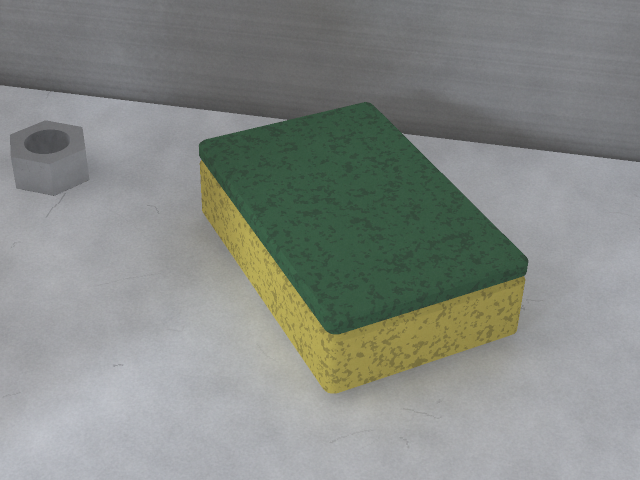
What depth does the camera see the nut at x=49, y=157 at (centimeters)? Answer in JSON. -> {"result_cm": 39.5}
Tell me the distance from the viewpoint to the spot at pixel x=349, y=361. Report lengths in centimeters. Answer in JSON. -> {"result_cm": 31.7}
Need depth of the sponge at x=359, y=244 from the camera. Report lengths in centimeters. Answer in JSON. -> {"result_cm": 33.3}
If I'm looking through this camera, how far away is the spot at pixel x=374, y=285 (centimeters)? Answer in JSON. -> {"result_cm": 31.8}
